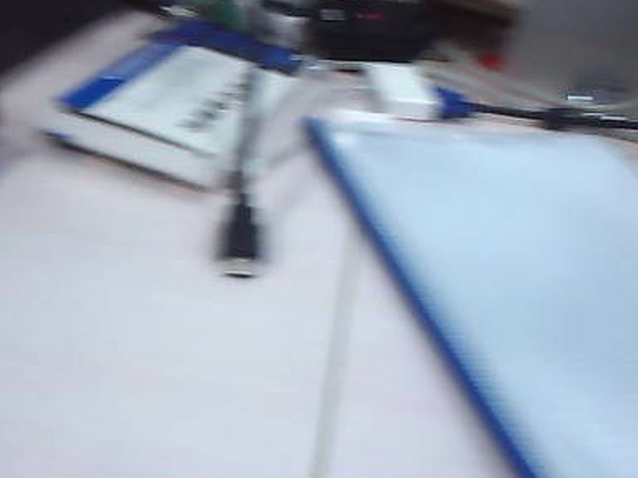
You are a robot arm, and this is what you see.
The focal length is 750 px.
<question>I need to know which is nearer the camera, the spot at (222, 185) or the spot at (553, 44).</question>
<answer>The spot at (222, 185) is nearer the lens.</answer>
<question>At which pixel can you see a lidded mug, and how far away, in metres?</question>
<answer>I can't see the lidded mug here.</answer>
<question>Locate the file bag and estimate the distance from the camera (metres).</question>
<answer>(602, 323), 0.38 meters</answer>
<question>Could you work out the distance between the USB plug @ (237, 243) and the spot at (420, 64)? No need to be exact.</question>
<answer>Best guess: 0.34 meters.</answer>
<question>Estimate the distance that separates the spot at (378, 415) and the spot at (302, 90). No need to be exact.</question>
<answer>0.29 meters</answer>
